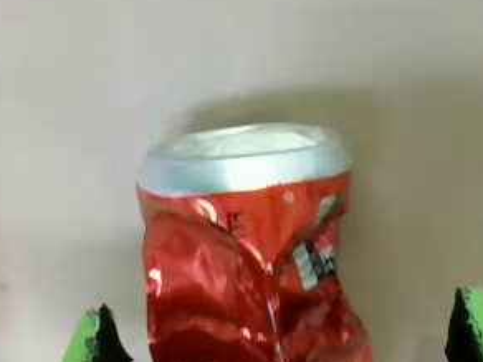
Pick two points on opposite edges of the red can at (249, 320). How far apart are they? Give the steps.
Actual size: about 5.0 cm
Edges: (148, 331), (354, 310)
Apparent size = sqrt((354 - 148)^2 + (331 - 310)^2) = 207 px
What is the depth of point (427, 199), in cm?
16.3
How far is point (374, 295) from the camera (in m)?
0.171
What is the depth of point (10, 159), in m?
0.171
